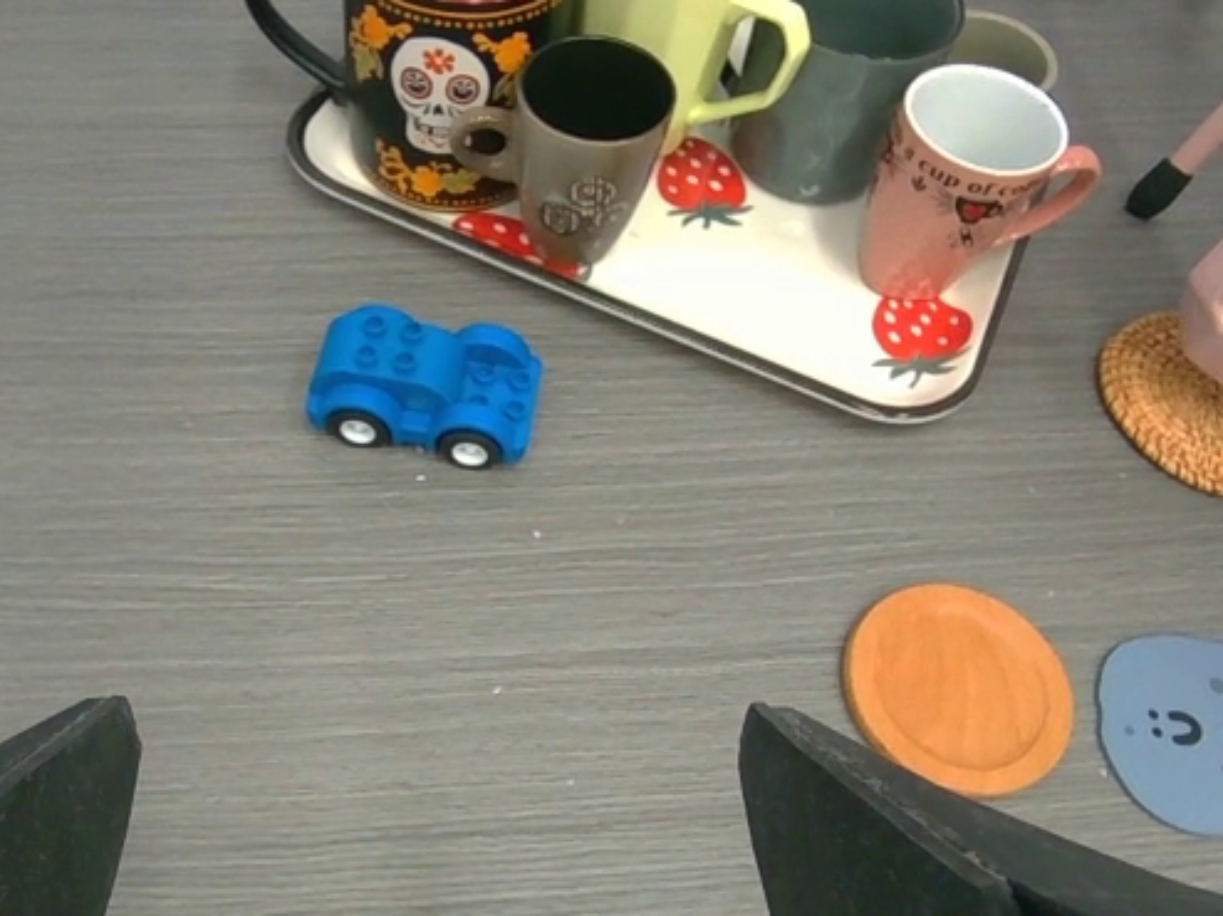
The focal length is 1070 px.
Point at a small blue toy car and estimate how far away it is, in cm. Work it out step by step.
Position in the image: (414, 384)
Endpoints: (319, 364), (534, 408)
Apparent size = sqrt((534 - 319)**2 + (408 - 364)**2) = 219 px
Physical size ~ 9.2 cm
Distance = focal length * physical size / apparent size = 1070 * 9.2 / 219 = 44.9 cm
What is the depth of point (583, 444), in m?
0.472
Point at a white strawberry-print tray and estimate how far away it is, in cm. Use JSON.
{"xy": [729, 268], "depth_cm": 52.0}
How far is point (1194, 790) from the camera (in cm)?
40.8
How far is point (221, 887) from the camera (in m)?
0.378
